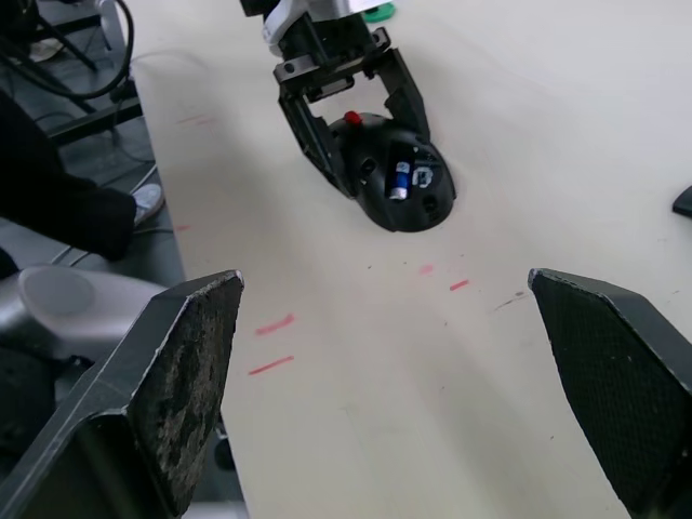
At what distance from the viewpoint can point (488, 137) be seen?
0.966ft

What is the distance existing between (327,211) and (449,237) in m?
0.08

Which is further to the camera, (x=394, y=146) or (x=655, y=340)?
(x=394, y=146)

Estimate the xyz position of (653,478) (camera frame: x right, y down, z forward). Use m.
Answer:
(0.047, 0.034, 0.063)

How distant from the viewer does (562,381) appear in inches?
3.52

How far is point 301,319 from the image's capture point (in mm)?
221

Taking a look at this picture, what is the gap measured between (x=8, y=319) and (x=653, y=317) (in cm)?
40.9

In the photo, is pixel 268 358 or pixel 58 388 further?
pixel 58 388

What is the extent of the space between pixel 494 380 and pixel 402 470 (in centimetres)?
5.8

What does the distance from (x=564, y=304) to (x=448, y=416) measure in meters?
0.11

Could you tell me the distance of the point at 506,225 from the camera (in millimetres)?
247

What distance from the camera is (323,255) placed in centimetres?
24.5

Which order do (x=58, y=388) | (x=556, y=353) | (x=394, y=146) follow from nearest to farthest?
1. (x=556, y=353)
2. (x=394, y=146)
3. (x=58, y=388)

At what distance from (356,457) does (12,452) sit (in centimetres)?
21.2

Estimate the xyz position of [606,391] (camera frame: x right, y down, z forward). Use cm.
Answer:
(4.6, 2.4, 7.3)

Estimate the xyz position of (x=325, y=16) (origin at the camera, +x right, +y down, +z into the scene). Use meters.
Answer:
(-0.011, -0.130, 0.227)

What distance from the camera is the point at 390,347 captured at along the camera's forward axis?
20.7 centimetres

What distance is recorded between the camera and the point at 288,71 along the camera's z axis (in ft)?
0.83

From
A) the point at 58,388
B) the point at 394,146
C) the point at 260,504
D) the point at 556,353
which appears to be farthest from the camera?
the point at 58,388

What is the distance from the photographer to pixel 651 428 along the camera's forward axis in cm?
6.3

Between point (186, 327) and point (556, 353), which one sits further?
point (556, 353)

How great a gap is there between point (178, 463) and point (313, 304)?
6.33 inches

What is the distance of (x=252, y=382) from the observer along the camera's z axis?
20.3 centimetres
